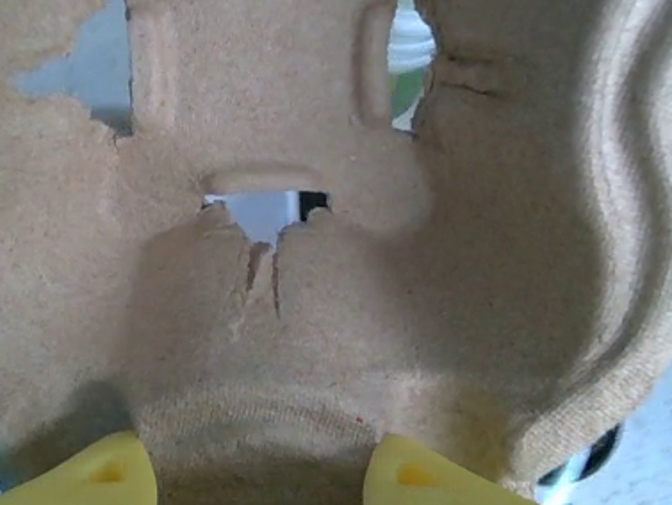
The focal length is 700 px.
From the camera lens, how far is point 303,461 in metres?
0.087

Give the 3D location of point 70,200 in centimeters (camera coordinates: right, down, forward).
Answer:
(-3.9, -0.8, 9.7)

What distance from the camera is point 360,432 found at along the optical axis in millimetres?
90

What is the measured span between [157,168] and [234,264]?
0.020 meters

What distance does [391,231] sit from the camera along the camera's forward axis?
0.106 m

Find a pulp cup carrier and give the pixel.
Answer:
(270, 118)

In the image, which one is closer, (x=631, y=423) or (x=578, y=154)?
(x=578, y=154)

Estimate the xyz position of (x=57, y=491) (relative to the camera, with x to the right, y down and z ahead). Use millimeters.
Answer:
(-30, 26, 73)

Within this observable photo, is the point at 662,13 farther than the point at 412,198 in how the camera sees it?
No

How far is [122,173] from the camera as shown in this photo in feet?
0.342

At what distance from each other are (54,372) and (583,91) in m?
0.074

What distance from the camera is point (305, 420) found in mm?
88

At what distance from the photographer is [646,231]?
7.9 cm

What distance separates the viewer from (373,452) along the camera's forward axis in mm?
84

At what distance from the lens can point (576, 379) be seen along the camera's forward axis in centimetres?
8.5

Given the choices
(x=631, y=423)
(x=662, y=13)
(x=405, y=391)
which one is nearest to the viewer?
(x=662, y=13)

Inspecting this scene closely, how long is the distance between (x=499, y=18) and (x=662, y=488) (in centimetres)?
49.6

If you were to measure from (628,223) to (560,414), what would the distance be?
2.4 centimetres
